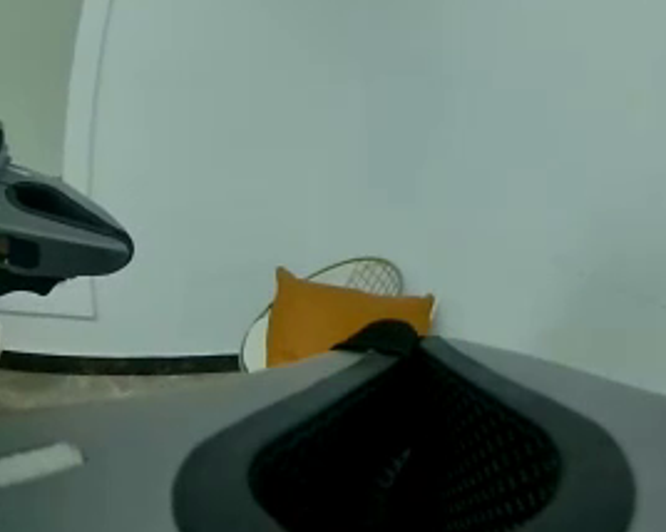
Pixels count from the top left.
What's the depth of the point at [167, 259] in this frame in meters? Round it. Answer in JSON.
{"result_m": 1.8}

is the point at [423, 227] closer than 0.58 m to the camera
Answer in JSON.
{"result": false}

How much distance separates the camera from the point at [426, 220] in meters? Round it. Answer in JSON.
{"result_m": 1.2}

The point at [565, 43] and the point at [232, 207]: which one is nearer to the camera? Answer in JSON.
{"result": "point at [565, 43]"}

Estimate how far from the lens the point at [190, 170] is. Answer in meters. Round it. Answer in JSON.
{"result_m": 1.7}

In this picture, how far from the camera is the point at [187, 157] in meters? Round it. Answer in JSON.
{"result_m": 1.7}

